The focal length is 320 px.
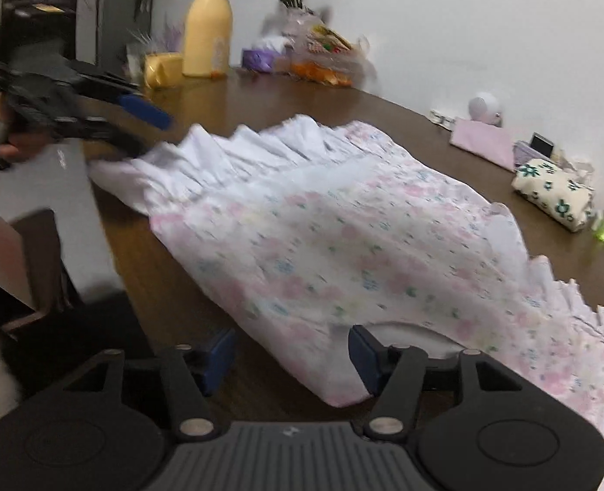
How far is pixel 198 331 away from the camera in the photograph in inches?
7.16

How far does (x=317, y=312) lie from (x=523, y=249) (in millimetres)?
227

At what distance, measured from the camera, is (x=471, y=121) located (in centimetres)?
59.0

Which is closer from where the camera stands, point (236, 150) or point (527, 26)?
point (236, 150)

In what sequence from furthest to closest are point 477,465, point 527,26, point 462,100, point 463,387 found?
point 462,100 > point 527,26 > point 463,387 > point 477,465

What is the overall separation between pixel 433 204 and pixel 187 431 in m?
0.325

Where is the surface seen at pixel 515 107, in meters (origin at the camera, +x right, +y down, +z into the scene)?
(0.495, -0.323, 0.584)

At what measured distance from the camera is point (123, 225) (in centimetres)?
26.0

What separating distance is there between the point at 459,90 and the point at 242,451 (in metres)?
0.876

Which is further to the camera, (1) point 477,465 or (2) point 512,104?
(2) point 512,104

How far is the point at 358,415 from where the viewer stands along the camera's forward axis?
14.9cm

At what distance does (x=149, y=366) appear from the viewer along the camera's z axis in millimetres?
77

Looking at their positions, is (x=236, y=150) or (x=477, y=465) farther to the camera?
(x=236, y=150)

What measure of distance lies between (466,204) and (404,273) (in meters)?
0.166

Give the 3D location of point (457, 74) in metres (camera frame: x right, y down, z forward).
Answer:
(0.398, -0.436, 0.675)

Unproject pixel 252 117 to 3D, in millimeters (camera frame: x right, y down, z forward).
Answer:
(-86, -226, 537)

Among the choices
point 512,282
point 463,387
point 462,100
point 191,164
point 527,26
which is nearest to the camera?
point 463,387

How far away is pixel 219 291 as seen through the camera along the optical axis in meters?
0.206

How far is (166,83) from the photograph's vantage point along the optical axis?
0.676 m

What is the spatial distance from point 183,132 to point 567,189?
589mm

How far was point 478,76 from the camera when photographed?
62.9 centimetres

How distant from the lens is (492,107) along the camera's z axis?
1.906 feet

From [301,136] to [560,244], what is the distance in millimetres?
361
